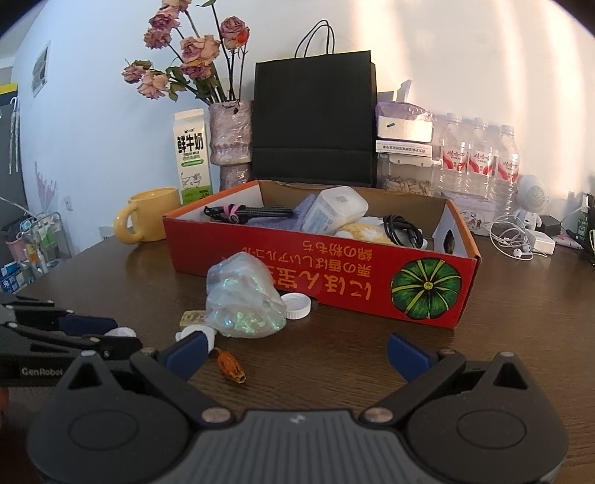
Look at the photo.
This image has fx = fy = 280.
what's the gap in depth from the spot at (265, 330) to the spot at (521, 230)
around 20 cm
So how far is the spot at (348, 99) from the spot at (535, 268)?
around 43 cm
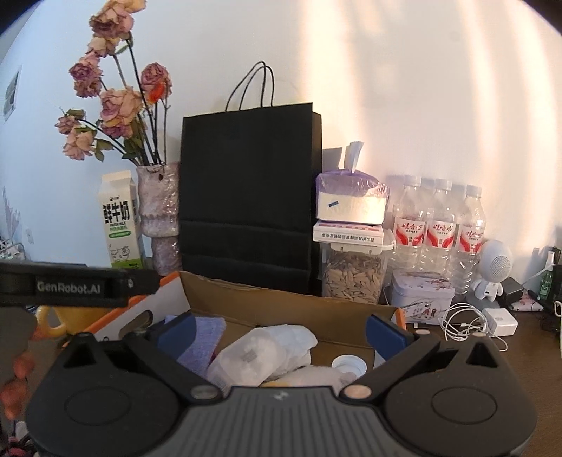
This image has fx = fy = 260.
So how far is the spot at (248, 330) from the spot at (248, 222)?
around 18 cm
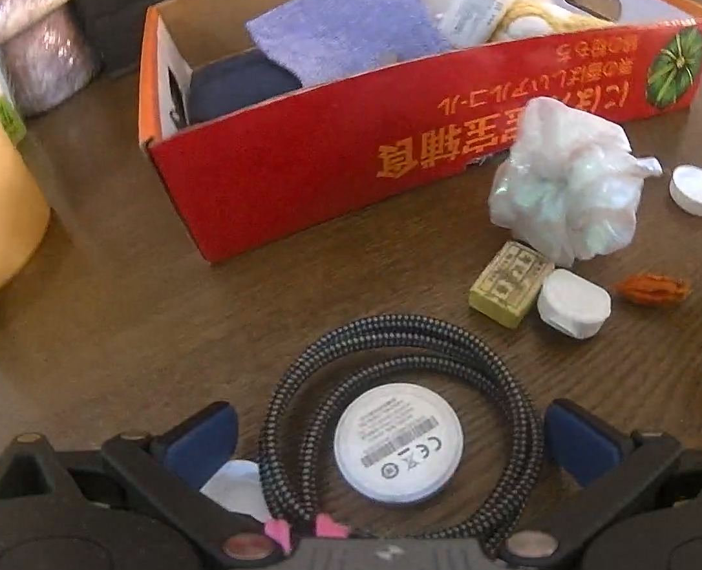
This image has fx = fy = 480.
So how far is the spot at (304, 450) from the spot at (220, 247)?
around 10 cm
